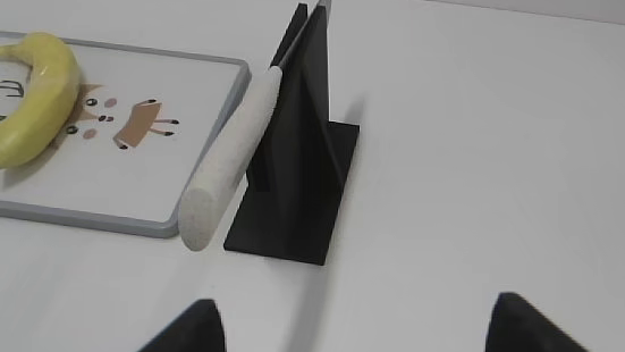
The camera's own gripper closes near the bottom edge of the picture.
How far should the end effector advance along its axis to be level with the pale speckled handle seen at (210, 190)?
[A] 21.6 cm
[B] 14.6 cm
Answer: [B] 14.6 cm
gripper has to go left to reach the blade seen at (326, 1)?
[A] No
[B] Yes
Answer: [B] Yes
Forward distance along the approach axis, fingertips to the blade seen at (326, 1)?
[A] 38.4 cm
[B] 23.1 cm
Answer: [A] 38.4 cm
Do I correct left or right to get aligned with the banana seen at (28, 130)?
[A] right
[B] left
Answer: [B] left
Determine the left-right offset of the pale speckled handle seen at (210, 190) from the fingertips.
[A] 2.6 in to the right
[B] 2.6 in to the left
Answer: [B] 2.6 in to the left
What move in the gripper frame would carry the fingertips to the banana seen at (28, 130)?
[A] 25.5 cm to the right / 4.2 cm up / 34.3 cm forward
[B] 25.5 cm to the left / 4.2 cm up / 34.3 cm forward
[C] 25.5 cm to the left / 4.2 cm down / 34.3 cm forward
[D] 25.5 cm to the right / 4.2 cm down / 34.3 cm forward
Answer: [C] 25.5 cm to the left / 4.2 cm down / 34.3 cm forward
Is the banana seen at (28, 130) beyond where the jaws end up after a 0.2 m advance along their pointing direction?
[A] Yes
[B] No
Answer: [A] Yes
